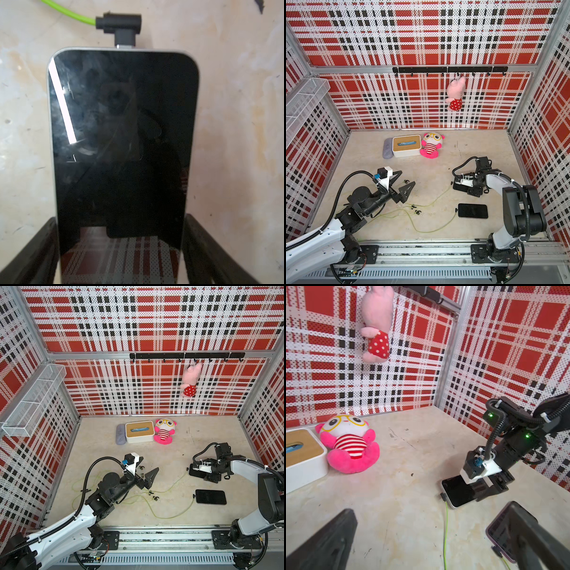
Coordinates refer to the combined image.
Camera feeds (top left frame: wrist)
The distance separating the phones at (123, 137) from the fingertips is 6 centimeters.
